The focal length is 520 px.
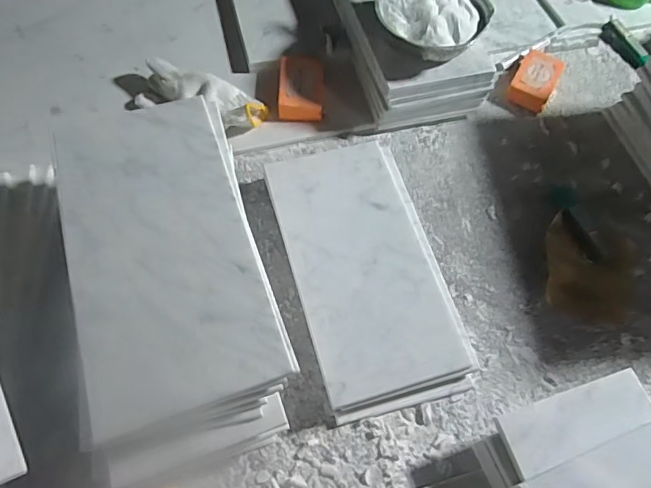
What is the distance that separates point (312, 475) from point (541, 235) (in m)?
0.394

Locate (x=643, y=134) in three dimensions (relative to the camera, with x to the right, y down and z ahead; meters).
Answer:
(0.445, -0.153, 0.698)

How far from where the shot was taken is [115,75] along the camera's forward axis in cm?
76.9

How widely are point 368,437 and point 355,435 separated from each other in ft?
0.042

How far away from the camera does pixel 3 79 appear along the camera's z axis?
0.755 m

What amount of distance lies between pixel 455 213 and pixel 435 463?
30.2 centimetres

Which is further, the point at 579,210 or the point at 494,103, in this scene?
the point at 494,103

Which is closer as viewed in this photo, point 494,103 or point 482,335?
point 482,335

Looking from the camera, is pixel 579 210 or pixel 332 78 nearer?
pixel 579 210

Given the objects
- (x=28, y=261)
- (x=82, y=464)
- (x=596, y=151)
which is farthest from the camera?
(x=596, y=151)

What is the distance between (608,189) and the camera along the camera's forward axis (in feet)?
2.259

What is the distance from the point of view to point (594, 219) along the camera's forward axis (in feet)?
2.126

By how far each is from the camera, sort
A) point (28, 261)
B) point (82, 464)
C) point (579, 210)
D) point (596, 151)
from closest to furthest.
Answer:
point (82, 464), point (28, 261), point (579, 210), point (596, 151)

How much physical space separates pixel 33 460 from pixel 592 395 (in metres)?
0.529

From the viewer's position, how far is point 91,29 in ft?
2.674

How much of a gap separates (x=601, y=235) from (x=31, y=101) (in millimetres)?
792

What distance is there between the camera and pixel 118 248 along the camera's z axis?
45.6 cm

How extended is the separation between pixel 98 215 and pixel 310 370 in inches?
10.14

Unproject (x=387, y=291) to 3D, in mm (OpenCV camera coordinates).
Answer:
(71, 52, 574)

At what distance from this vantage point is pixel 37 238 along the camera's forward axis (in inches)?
22.69

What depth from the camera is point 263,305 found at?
43.6cm

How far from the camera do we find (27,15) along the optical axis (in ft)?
2.678

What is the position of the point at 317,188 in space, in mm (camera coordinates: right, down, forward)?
(-8, -69, 630)
